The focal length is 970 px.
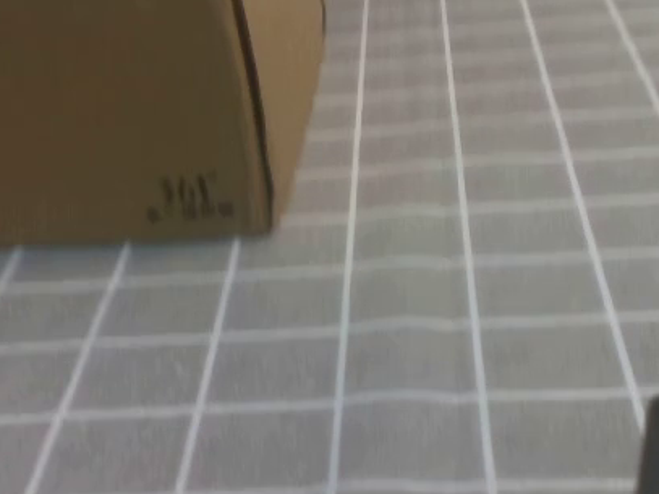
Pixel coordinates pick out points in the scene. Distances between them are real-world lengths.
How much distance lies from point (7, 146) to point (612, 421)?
25.4 cm

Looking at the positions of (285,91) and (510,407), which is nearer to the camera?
(510,407)

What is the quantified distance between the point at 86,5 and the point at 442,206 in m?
0.17

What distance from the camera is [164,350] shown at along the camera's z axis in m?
0.36

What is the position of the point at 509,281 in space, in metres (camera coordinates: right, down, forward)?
(0.069, 0.013, 0.373)

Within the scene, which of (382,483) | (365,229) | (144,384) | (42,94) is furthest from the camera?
(365,229)

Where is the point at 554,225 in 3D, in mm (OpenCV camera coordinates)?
(92, -9, 400)

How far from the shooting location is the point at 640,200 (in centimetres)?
40.9

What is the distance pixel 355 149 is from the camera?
47.2cm

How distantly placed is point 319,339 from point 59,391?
95 mm

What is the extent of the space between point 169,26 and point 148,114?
0.04 meters

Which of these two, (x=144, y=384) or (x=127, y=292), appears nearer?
(x=144, y=384)

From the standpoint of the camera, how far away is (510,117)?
482 mm

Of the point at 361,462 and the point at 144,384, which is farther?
the point at 144,384

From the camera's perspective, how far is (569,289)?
0.36 meters

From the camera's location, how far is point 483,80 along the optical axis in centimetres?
51.9

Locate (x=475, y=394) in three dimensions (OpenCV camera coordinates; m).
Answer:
(0.049, 0.049, 0.323)

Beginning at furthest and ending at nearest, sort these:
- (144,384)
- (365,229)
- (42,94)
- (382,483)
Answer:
(365,229) → (42,94) → (144,384) → (382,483)

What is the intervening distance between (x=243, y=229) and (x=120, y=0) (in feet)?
0.35

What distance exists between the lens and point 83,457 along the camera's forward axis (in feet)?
1.04

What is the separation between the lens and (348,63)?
1.824ft

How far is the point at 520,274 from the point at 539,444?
9.0 centimetres

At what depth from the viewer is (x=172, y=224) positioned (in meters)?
0.41
